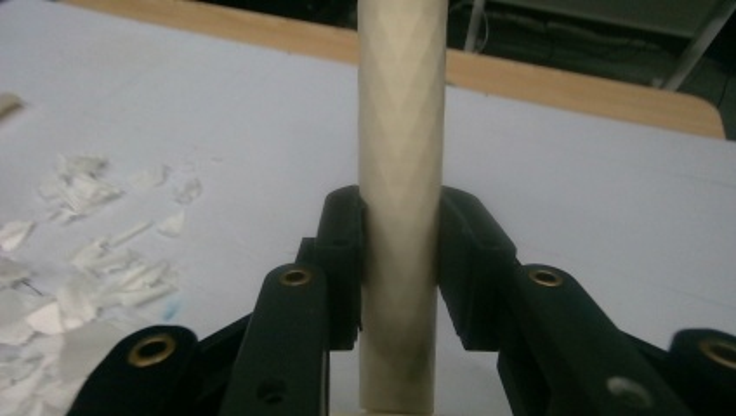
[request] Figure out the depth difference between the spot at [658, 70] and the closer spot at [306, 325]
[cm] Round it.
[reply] The gap is 141 cm.
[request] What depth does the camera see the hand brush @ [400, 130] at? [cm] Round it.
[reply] Roughly 9 cm.
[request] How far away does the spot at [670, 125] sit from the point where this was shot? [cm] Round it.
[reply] Roughly 33 cm.
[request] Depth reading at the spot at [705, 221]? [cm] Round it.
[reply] Its depth is about 24 cm.
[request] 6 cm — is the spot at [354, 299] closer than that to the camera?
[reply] No
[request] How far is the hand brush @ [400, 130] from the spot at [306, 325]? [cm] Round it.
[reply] About 5 cm apart.
